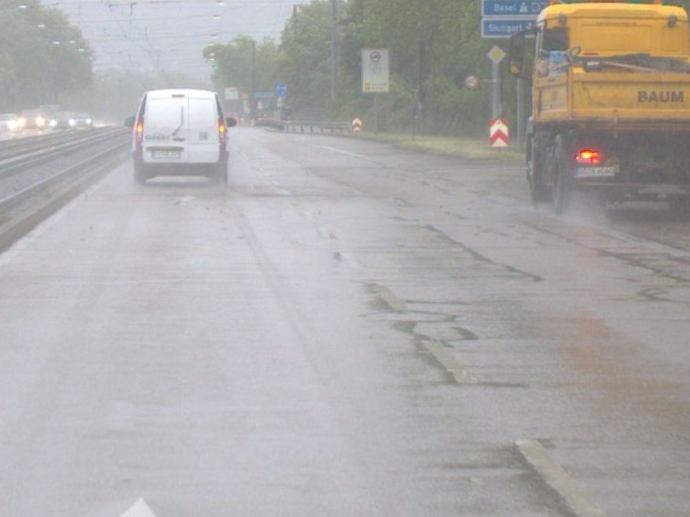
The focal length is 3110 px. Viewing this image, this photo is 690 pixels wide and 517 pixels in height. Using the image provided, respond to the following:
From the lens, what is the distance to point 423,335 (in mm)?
19661

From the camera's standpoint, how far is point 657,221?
40437 mm

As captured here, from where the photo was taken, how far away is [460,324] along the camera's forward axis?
21046mm

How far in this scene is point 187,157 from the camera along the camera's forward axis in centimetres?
5596

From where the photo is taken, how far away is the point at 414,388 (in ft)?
53.3

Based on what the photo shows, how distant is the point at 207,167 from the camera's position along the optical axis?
184ft

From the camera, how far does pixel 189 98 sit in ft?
183

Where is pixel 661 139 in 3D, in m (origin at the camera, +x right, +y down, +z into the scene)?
(4.17, -1.57, 41.24)

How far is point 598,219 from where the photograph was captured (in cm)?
4055

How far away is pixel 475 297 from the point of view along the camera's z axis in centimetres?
2378

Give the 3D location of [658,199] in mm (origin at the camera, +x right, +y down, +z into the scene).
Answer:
(4087, -772, 40847)
